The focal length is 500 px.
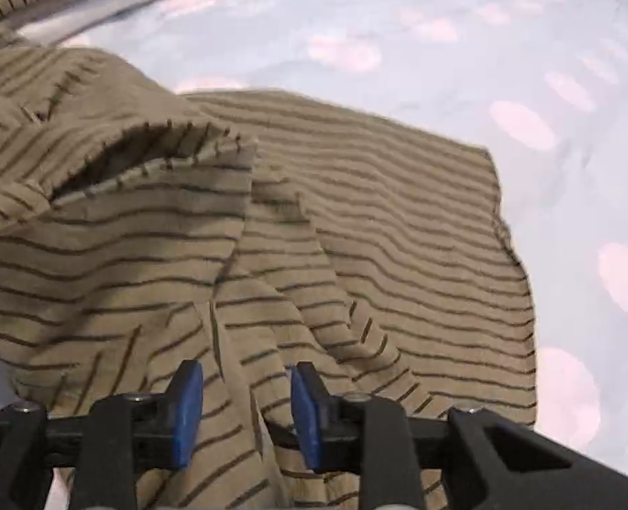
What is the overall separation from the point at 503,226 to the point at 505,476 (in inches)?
11.50

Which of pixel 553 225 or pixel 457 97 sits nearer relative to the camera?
pixel 553 225

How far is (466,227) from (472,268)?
0.109ft

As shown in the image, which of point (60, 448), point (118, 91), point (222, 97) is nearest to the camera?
point (60, 448)

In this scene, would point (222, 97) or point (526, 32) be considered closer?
point (222, 97)

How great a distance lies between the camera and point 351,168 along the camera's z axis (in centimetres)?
33.3

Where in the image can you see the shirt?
(257,238)

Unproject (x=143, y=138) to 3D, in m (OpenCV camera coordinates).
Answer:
(-0.080, -0.056, 0.227)

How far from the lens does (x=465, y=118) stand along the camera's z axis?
1.327ft

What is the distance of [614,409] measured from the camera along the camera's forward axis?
0.265 m

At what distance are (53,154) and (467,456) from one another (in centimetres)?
23.2

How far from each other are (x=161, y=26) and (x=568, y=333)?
0.420m

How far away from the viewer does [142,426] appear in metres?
0.083

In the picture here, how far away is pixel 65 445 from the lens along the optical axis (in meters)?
0.076

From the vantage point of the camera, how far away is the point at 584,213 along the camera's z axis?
36.3 centimetres

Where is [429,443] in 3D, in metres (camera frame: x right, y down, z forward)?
(0.022, 0.034, 0.086)

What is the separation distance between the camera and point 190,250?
220 mm

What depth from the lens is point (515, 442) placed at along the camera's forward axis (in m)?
0.078
